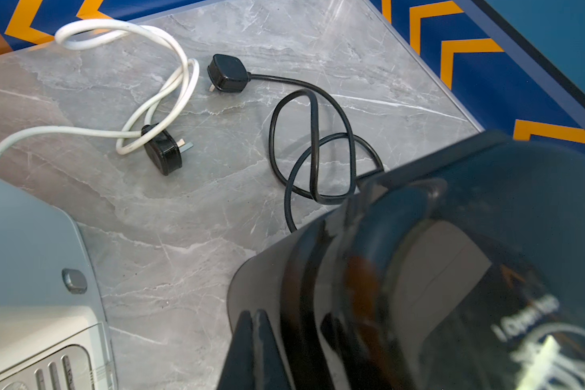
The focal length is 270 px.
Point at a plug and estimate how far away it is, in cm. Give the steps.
Position in the image: (229, 77)
Opposite edges: (208, 72), (248, 74)
Apparent size = √((248 − 208)² + (74 − 72)²) = 40 px
Real size ≈ 5.0 cm
Distance = focal length × real size / apparent size = 270 × 5.0 / 40 = 33.8 cm
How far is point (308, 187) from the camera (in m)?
0.320
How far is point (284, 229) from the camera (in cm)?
29.6
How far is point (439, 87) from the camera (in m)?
0.429
